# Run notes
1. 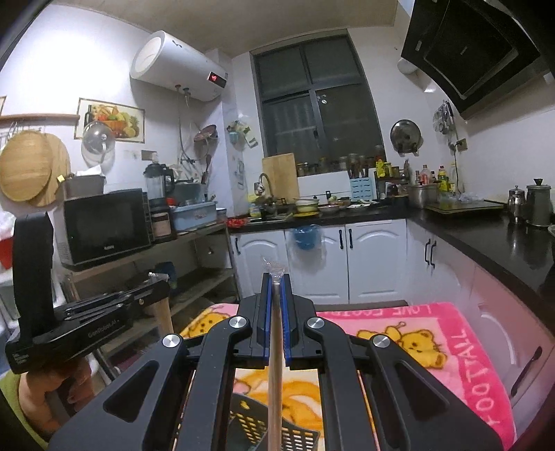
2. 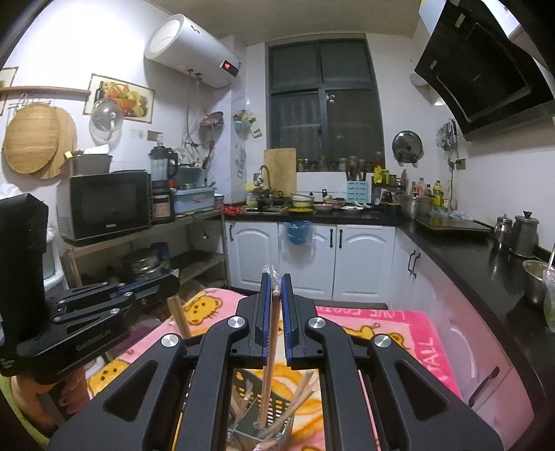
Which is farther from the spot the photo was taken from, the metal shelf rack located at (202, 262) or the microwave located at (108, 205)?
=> The metal shelf rack.
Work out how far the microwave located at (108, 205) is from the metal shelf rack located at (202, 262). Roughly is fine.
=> About 0.9 m.
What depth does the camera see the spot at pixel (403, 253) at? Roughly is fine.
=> About 1.1 m.
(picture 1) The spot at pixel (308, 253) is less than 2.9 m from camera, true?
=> Yes.
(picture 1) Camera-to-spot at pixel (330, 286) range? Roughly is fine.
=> About 1.4 m.
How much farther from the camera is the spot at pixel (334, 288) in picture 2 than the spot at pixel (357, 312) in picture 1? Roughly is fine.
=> 0.9 m.
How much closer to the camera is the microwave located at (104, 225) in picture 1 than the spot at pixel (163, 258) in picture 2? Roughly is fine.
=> 0.5 m.
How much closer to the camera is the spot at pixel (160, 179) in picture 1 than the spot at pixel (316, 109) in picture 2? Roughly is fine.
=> 0.8 m.
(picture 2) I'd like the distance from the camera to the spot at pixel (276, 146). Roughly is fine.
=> About 2.1 m.
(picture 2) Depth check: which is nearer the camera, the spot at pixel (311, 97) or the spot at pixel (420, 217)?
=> The spot at pixel (420, 217).
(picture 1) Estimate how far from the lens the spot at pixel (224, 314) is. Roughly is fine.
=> About 0.6 m.
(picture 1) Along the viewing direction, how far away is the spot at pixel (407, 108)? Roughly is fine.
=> About 1.4 m.
